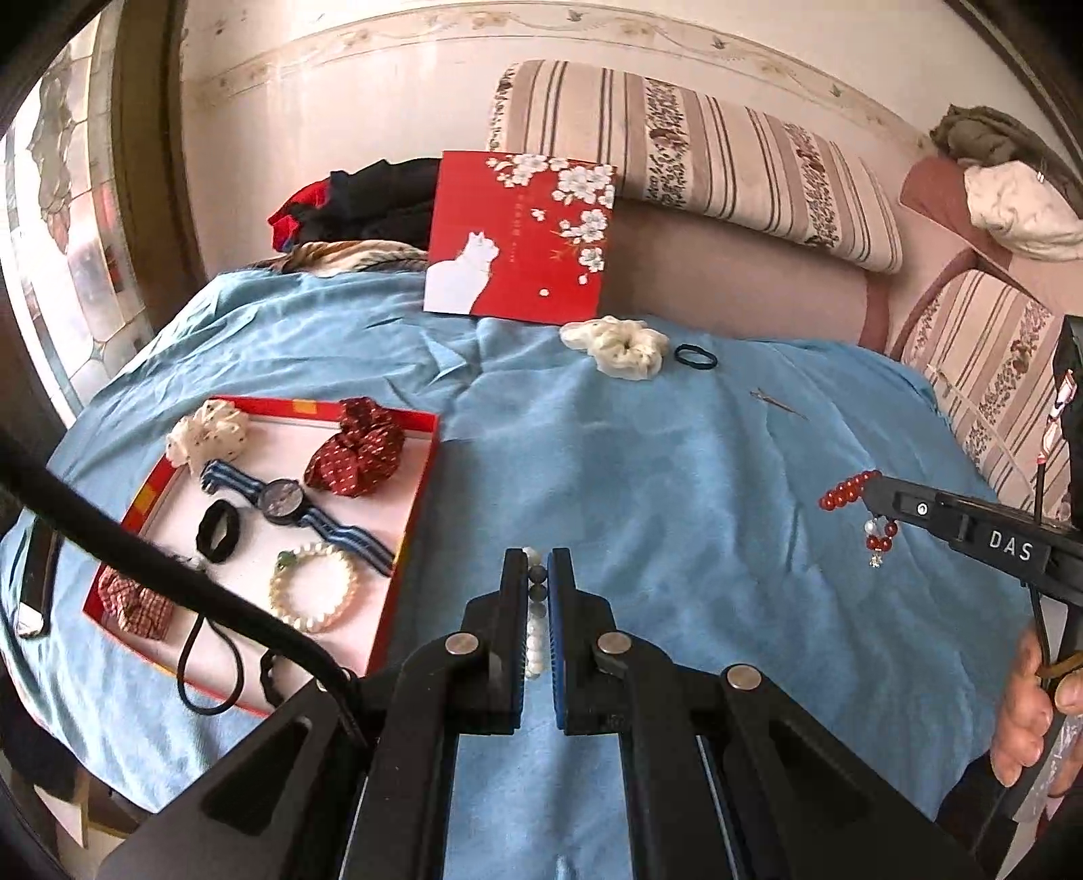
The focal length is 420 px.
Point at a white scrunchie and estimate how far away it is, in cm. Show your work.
Position in the image: (626, 349)
Edges: (561, 338), (664, 355)
Size in the image = sqrt((664 - 561)^2 + (355 - 338)^2) = 104 px
Real size: about 12.2 cm
Distance from the camera = focal length * real size / size in the image = 420 * 12.2 / 104 = 49.3 cm
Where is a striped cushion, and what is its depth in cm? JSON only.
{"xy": [682, 147], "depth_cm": 47.1}
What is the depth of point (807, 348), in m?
0.608
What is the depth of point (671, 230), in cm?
55.3
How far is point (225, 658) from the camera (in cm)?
19.0
